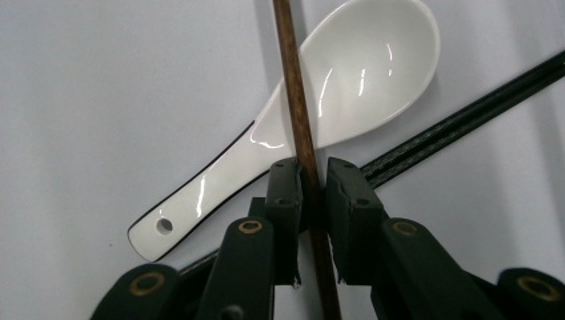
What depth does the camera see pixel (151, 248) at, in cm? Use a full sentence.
Pixel (151, 248) has a depth from the camera of 10.6 cm.
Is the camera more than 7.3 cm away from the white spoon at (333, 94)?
yes
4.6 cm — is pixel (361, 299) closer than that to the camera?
no
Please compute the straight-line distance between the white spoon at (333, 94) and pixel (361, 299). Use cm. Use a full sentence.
The white spoon at (333, 94) and pixel (361, 299) are 7.2 cm apart.
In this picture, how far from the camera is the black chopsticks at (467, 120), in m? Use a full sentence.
The estimated depth of the black chopsticks at (467, 120) from the camera is 0.111 m.
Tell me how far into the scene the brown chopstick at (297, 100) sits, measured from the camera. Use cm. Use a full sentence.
In camera coordinates, the brown chopstick at (297, 100) has a depth of 10.0 cm.
